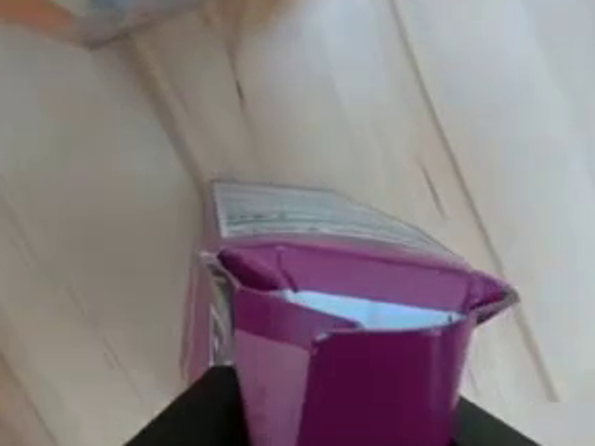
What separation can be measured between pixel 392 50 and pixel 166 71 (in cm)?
6.1

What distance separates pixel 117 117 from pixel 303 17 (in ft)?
0.185

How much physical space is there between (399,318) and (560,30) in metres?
0.146

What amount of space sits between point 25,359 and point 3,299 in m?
0.019

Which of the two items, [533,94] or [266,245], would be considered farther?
[533,94]

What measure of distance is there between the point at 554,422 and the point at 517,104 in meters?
0.094

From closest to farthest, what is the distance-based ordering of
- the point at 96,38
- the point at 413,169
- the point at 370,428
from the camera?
the point at 370,428 < the point at 96,38 < the point at 413,169

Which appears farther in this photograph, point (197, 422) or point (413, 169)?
point (413, 169)

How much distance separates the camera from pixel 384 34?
0.186m

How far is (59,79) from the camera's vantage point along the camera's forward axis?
179 millimetres

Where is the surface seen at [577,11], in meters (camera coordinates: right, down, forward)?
(0.074, -0.056, 0.190)

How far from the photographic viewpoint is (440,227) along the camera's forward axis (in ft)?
0.632

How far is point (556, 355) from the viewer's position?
19.9 cm

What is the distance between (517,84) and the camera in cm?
19.0

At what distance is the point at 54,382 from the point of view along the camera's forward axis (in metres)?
0.186

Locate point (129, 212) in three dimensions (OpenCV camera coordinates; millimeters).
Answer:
(-47, -3, 184)

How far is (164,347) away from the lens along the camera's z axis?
188 millimetres

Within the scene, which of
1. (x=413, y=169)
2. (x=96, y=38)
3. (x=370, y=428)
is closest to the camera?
(x=370, y=428)

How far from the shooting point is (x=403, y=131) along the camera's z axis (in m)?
0.189

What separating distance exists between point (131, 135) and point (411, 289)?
12.7 centimetres

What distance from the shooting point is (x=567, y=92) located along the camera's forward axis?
0.192 metres

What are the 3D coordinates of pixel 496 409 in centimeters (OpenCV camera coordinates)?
(5.9, 5.6, 20.0)

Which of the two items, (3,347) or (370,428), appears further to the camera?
(3,347)
